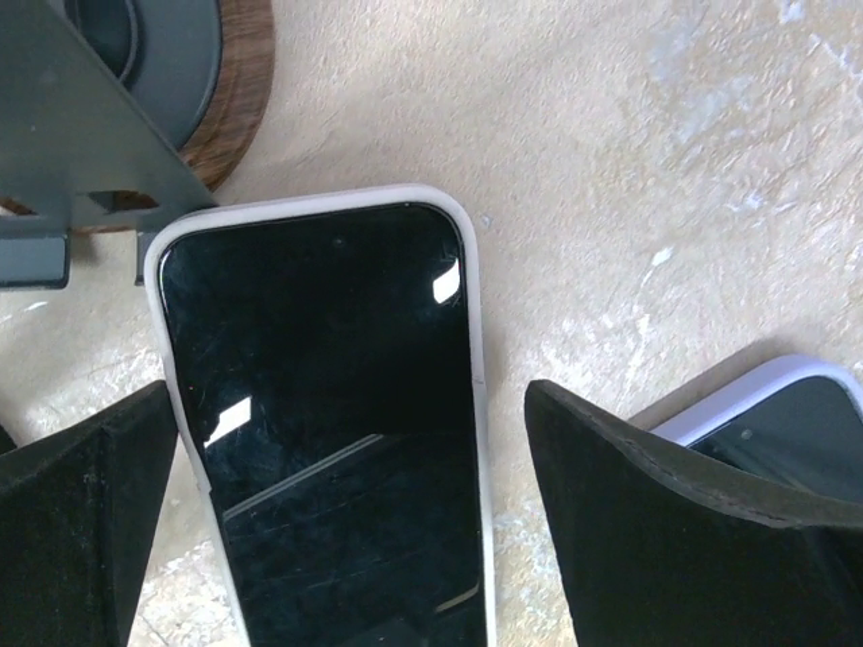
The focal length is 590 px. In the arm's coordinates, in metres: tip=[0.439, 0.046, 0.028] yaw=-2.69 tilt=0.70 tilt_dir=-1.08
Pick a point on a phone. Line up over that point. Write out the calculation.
Phone: pixel (313, 290)
Going straight down, the gripper lands at: (352, 392)
Offset right in the image: about -0.009 m
Offset up in the image: about 0.027 m
Image right, in the arm's axes = (cos(yaw), sin(yaw)) = (cos(-2.69), sin(-2.69)) = (-0.900, -0.436)
Image up, in the arm's axes = (-sin(yaw), cos(yaw)) = (0.436, -0.900)
Move = offset right * image right + offset up * image up = -0.009 * (-0.900, -0.436) + 0.027 * (0.436, -0.900) = (0.020, -0.020) m
New position = tip + move = (0.439, 0.046) + (0.020, -0.020) = (0.459, 0.026) m
Distance to move = sqrt(0.020^2 + (-0.020)^2) = 0.028 m
Lined up before the move (within 0.02 m)? 0.028 >= 0.02, so no
